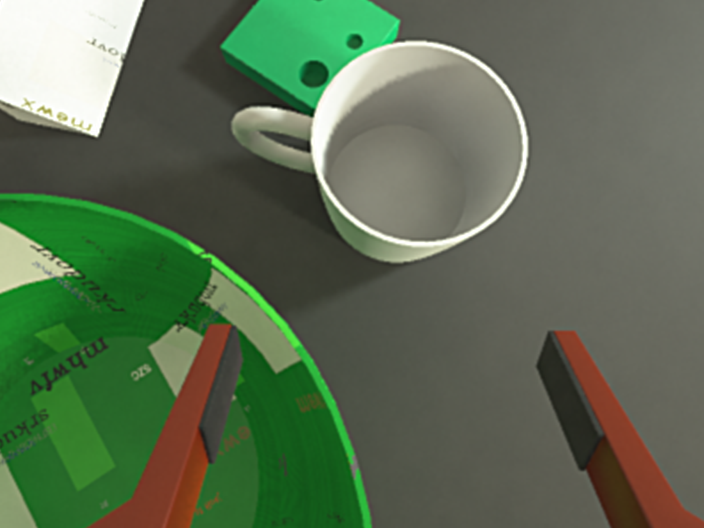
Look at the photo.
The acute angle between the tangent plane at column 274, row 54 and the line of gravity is 90 degrees.
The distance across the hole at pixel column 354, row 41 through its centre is 10 mm.
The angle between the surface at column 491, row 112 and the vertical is 1 degree.
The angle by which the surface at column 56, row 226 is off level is 74 degrees.
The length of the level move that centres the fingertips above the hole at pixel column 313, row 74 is 144 mm.
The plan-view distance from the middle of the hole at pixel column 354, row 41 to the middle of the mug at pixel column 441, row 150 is 88 mm.
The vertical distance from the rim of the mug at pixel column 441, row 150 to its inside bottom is 72 mm.
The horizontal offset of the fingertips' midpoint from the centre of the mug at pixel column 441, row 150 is 79 mm.
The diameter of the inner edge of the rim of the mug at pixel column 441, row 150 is 83 mm.
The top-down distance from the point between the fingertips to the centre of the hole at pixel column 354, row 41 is 162 mm.
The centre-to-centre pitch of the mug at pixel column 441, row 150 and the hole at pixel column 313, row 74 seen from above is 79 mm.
